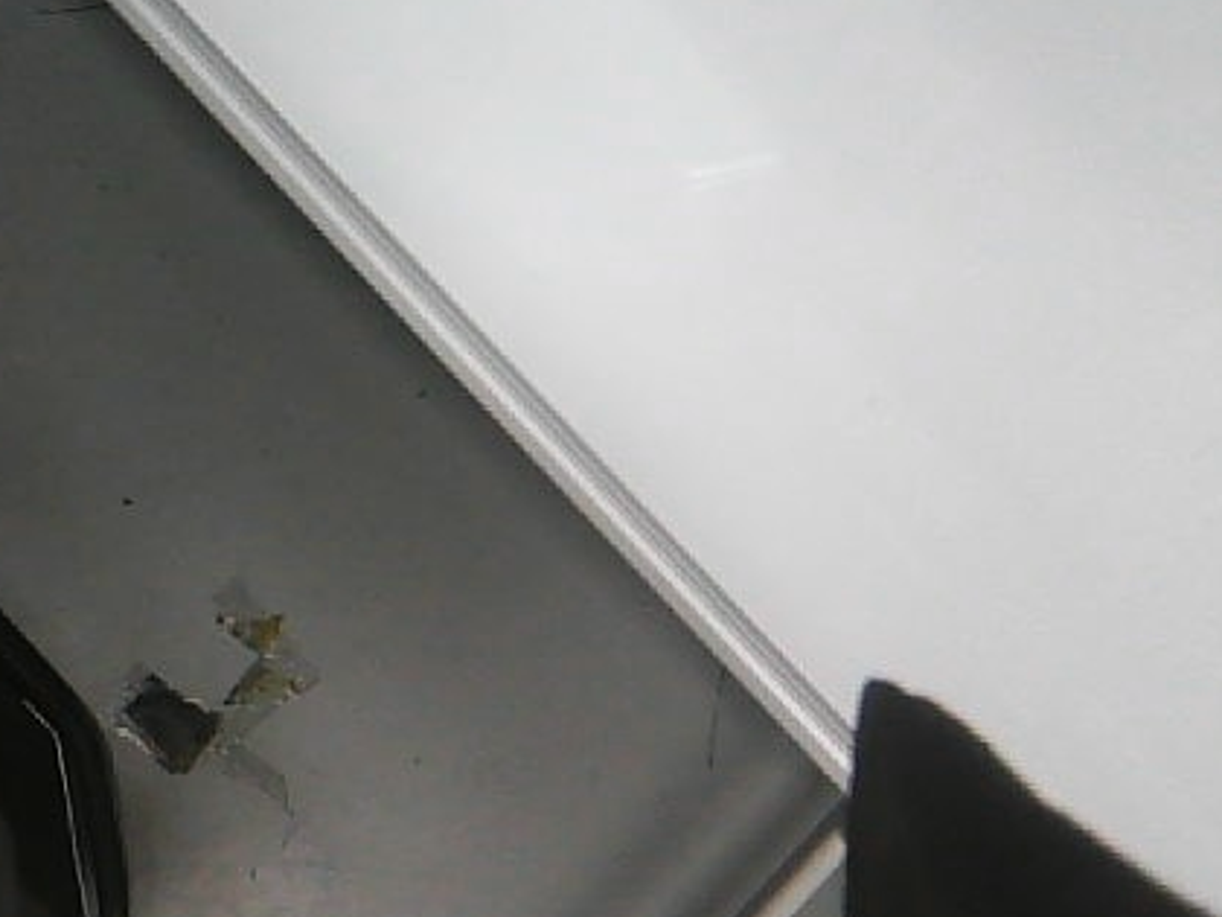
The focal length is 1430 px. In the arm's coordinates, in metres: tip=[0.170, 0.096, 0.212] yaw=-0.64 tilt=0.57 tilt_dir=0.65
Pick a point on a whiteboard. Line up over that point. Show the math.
Whiteboard: at (859, 176)
Spot straight below the gripper: (213, 751)
Gap right in the image ≈ 0.124 m
Gap up in the image ≈ 0.130 m
Image right, in the arm's axes = (cos(yaw), sin(yaw)) = (cos(-0.64), sin(-0.64)) = (0.802, -0.597)
Image up, in the arm's axes = (-sin(yaw), cos(yaw)) = (0.597, 0.802)
Move = gap right · image right + gap up · image up = 0.124 · (0.802, -0.597) + 0.130 · (0.597, 0.802) = (0.177, 0.030) m
Target = tip + move = (0.170, 0.096) + (0.177, 0.030) = (0.347, 0.126) m
Length of the move = √(0.177² + 0.030²) = 0.180 m
Lined up already (within 0.02 m)? 0.180 ≥ 0.02, so no
